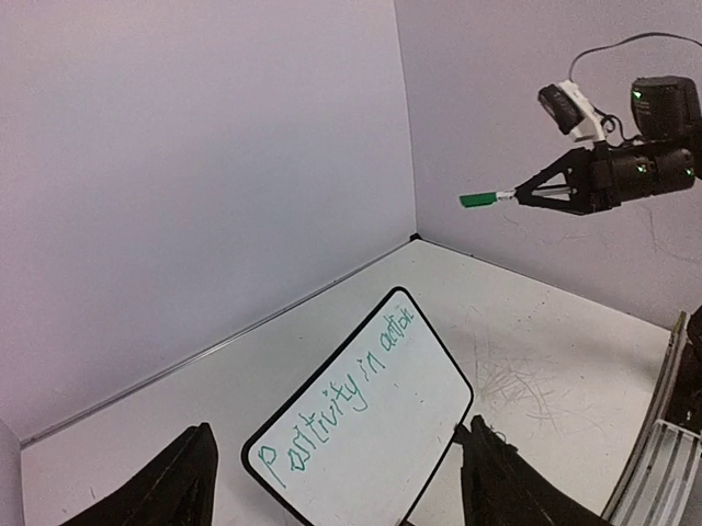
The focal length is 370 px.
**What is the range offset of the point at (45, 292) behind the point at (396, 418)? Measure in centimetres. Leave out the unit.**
12.4

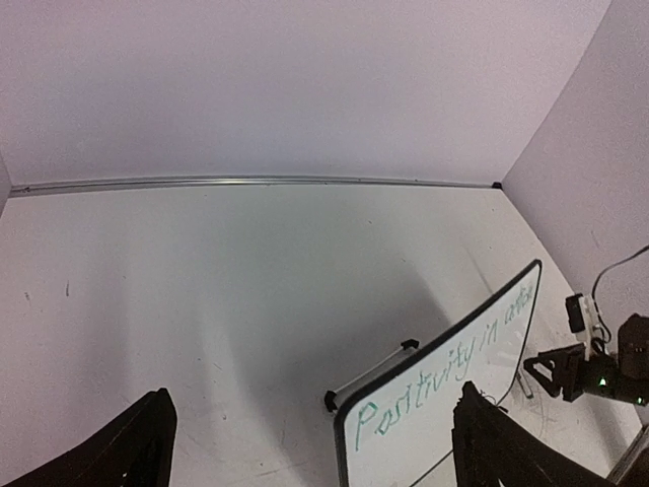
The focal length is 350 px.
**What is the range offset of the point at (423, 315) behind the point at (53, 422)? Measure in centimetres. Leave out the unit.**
22.7

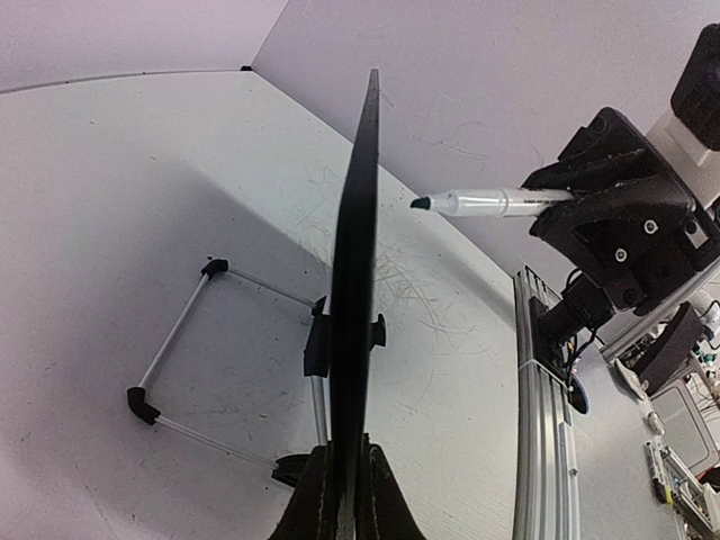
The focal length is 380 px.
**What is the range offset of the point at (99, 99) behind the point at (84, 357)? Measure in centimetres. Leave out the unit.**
17.9

